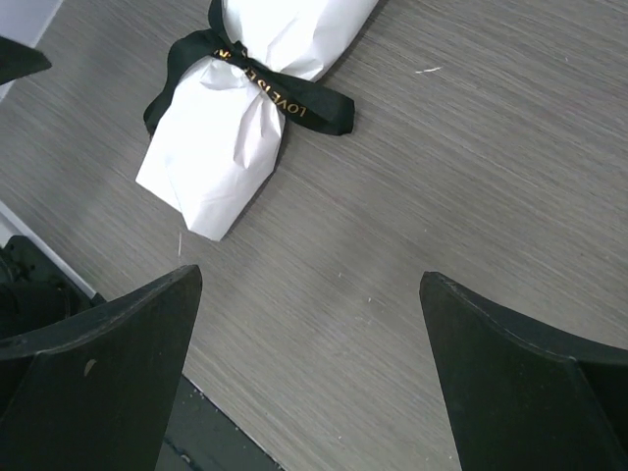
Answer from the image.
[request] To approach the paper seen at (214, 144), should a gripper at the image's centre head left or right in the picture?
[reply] left
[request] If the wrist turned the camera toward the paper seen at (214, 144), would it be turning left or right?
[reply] left
